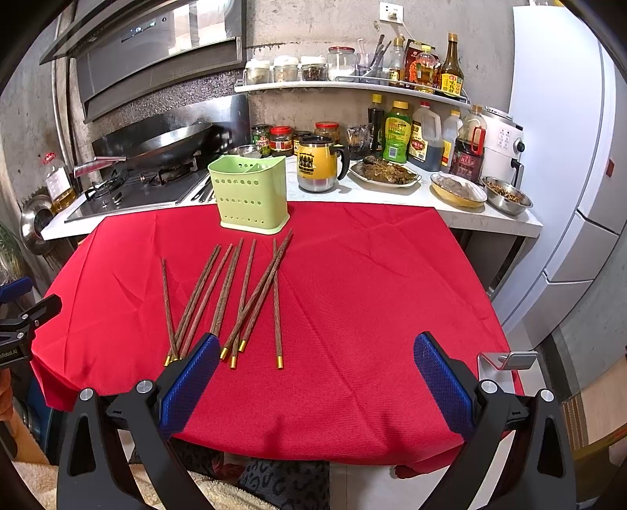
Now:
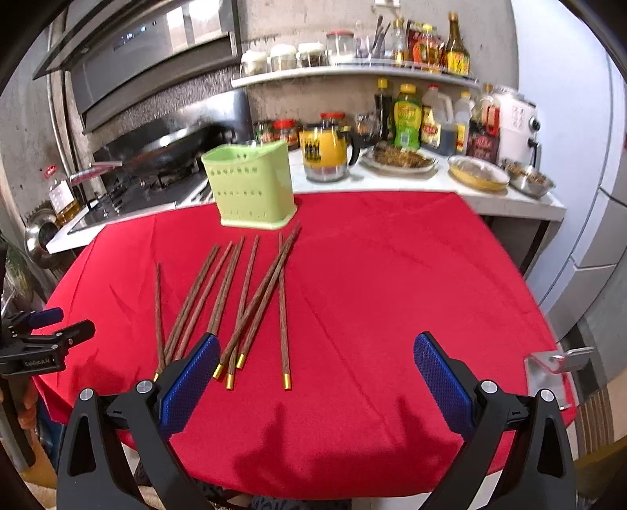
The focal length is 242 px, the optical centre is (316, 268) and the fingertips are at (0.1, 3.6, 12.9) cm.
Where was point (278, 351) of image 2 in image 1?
[272, 338]
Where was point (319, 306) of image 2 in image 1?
[307, 304]
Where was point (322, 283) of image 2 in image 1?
[310, 285]
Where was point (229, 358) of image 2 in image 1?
[233, 343]
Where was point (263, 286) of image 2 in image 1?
[261, 285]
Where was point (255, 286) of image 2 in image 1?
[254, 285]
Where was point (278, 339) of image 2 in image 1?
[272, 329]
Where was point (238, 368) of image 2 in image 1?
[240, 351]
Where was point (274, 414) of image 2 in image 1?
[269, 388]
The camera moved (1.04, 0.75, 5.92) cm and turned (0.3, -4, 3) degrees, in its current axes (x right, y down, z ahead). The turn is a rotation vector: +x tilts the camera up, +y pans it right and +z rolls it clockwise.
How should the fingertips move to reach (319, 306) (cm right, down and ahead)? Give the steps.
In image 1: (307, 304)
Lens distortion: small
With the camera's turn undone = (307, 304) rotated by (-0.3, 4, -3) degrees = (326, 305)
Parallax in x = 326 − 319 = 7 px, too small to triangulate
Depth ≈ 27.6 cm
Right of the camera ≈ 0.3 cm
Down from the camera ≈ 4.5 cm
From the fingertips = (right, down, depth) − fingertips = (0.3, 4.5, 27.6) − (0.1, 3.6, 12.9) = (0.2, 0.9, 14.7) cm
Is that point where the fingertips would close? no
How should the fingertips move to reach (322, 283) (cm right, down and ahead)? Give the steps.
In image 1: (310, 285)
Lens distortion: small
With the camera's turn undone = (310, 285) rotated by (-0.3, 4, -3) degrees = (328, 286)
Parallax in x = 328 − 322 = 6 px, too small to triangulate
Depth ≈ 30.1 cm
Right of the camera = (x − centre x) × depth ÷ focal length = (322 − 316) × 30.1 ÷ 242 = 0.7 cm
Down from the camera = (y − centre y) × depth ÷ focal length = (283 − 268) × 30.1 ÷ 242 = 1.9 cm
From the fingertips = (right, down, depth) − fingertips = (0.7, 1.9, 30.1) − (0.1, 3.6, 12.9) = (0.6, -1.7, 17.2) cm
Is that point where the fingertips would close? no
